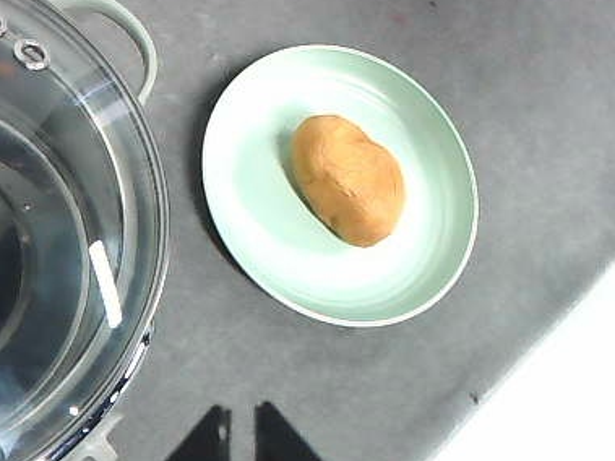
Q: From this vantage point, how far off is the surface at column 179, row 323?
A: 45.5 cm
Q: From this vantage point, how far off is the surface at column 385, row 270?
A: 51.6 cm
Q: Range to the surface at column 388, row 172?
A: 49.3 cm
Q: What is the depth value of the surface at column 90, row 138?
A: 35.3 cm
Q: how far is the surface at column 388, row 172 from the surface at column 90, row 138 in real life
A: 21.2 cm
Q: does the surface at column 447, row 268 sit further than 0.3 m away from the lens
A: yes
